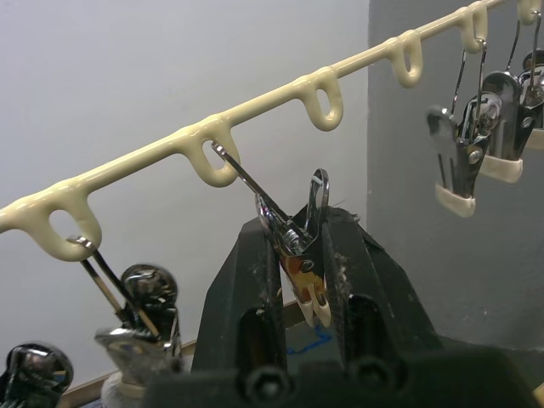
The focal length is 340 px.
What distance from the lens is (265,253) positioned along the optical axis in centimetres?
7.9

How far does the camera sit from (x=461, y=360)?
0.157ft

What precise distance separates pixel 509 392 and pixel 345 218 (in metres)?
0.050

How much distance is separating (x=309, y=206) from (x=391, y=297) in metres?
0.035

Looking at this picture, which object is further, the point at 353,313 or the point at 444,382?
the point at 353,313

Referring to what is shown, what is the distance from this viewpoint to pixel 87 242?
0.104 metres

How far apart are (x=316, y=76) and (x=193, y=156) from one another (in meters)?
0.061

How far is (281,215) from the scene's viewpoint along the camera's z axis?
0.305 feet

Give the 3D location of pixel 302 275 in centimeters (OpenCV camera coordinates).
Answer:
(0.7, 2.1, 9.2)

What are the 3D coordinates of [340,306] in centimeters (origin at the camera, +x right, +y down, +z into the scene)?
(1.3, 2.2, 6.7)

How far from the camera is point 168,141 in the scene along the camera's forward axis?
11.4cm

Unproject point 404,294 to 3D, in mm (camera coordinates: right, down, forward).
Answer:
(26, 19, 67)

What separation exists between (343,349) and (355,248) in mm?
22

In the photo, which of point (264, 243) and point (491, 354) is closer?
point (491, 354)

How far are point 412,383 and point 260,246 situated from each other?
1.76 inches

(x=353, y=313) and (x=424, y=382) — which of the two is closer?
(x=424, y=382)

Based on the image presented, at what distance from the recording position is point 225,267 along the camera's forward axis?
3.06 inches

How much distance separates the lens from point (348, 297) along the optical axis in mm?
65

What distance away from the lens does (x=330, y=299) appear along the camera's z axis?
0.244 feet

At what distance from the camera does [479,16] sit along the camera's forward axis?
177 mm
